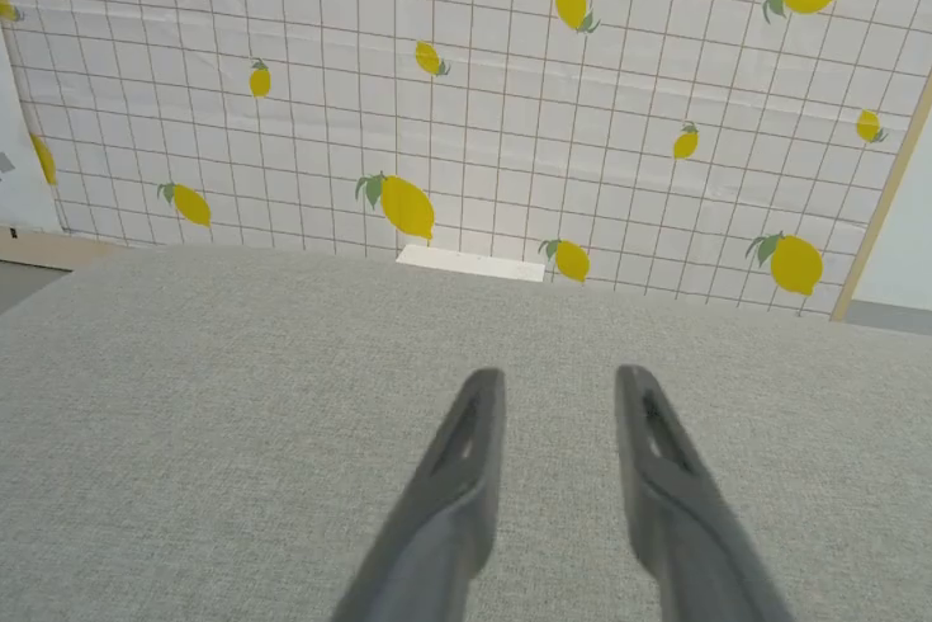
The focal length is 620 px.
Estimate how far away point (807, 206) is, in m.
0.886
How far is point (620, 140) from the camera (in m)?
0.862
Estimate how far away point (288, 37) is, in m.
0.825
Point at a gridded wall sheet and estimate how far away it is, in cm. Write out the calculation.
Location: (596, 90)
Edge pixels: (9, 37), (907, 130)
Size in the image = √((907 - 9)² + (130 - 37)²) = 903 px
Physical size ≈ 126.2 cm
Distance from the camera = focal length · physical size / size in the image = 620 · 126.2 / 903 = 86.6 cm
